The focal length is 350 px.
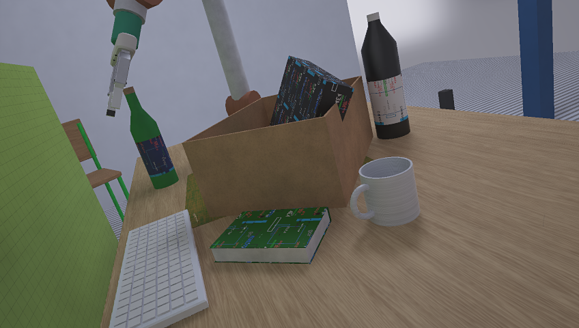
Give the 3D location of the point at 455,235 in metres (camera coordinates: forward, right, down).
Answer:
(0.475, 0.225, 0.097)

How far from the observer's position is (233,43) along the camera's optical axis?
1.19 m

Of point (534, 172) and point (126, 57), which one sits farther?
point (126, 57)

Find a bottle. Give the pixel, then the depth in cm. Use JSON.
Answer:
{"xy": [150, 143], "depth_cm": 100.2}

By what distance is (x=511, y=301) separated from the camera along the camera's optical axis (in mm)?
353

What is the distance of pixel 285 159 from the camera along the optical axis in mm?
631

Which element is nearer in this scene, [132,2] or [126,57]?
[126,57]

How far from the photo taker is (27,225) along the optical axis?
88.6 centimetres

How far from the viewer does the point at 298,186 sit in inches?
25.34

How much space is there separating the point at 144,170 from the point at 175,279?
90.0 cm

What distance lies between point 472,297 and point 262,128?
405 mm

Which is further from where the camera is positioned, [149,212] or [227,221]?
[149,212]

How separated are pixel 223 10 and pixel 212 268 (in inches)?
35.65

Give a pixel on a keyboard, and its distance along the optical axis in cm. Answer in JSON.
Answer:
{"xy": [159, 276], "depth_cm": 54.2}

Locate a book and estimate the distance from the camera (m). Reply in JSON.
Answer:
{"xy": [273, 236], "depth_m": 0.543}

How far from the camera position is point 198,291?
1.588ft

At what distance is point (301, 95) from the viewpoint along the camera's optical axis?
29.44 inches

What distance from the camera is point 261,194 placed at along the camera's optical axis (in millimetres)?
679

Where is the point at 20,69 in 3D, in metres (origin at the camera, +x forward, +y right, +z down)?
(1.255, -0.965, -0.340)

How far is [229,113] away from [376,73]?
589mm

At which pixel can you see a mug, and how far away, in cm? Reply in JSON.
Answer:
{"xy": [387, 193], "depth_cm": 51.6}
